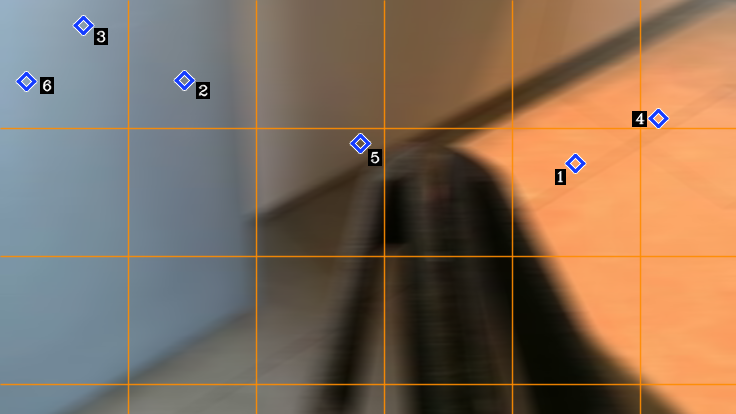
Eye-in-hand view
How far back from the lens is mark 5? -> approximately 1.23 m
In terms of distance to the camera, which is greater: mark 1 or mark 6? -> mark 1
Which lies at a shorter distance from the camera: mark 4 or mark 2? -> mark 2
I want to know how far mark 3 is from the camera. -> approximately 0.72 m
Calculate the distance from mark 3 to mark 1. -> approximately 0.92 m
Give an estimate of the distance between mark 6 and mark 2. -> approximately 0.16 m
